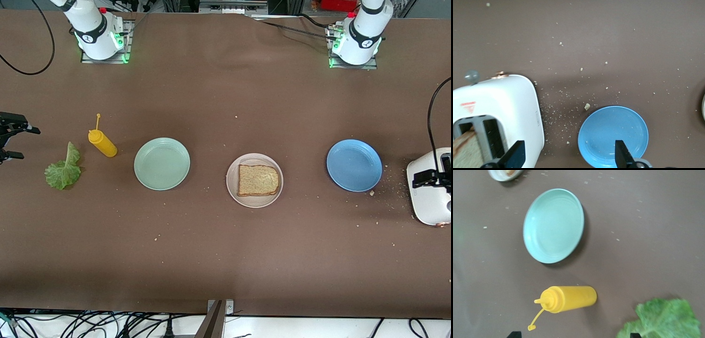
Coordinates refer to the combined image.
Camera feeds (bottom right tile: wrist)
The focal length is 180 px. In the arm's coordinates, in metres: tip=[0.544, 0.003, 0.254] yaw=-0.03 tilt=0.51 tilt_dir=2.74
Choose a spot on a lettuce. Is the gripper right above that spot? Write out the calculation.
Lettuce: pixel (664, 328)
Going straight down, the gripper lands at: (638, 305)
Gap right in the image ≈ 0.051 m
Gap up in the image ≈ -0.039 m
Image right, in the arm's axes = (cos(yaw), sin(yaw)) = (cos(-0.03), sin(-0.03)) = (1.000, -0.030)
Image up, in the arm's axes = (-sin(yaw), cos(yaw)) = (0.030, 1.000)
Move = gap right · image right + gap up · image up = 0.051 · (1.000, -0.030) + (-0.039) · (0.030, 1.000) = (0.050, -0.041) m
Goal = tip + move = (0.544, 0.003) + (0.050, -0.041) = (0.594, -0.038) m
Length of the move = √(0.050² + (-0.041)²) = 0.065 m
Lined up (within 0.02 m)? 0.065 ≥ 0.02, so no
